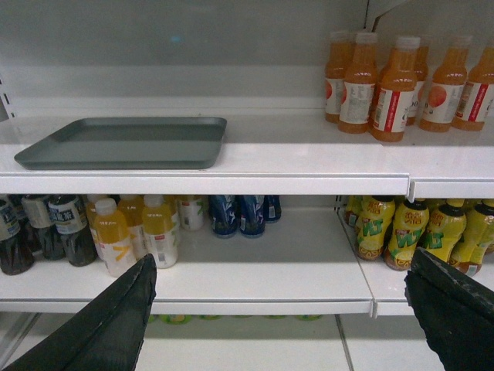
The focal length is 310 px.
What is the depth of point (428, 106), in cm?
69.2
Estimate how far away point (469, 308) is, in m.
0.075
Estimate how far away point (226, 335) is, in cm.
86.9
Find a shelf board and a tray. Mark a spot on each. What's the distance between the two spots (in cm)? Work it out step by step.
Shelf board: pixel (299, 270), depth ~ 73.4 cm
Tray: pixel (103, 133), depth ~ 67.0 cm
Difference across the image ~ 53.5 cm
Depth difference = 73.4 - 67.0 = 6.4 cm
Distance = sqrt(difference across the image**2 + depth difference**2) = sqrt(53.5**2 + 6.4**2) = 53.9 cm
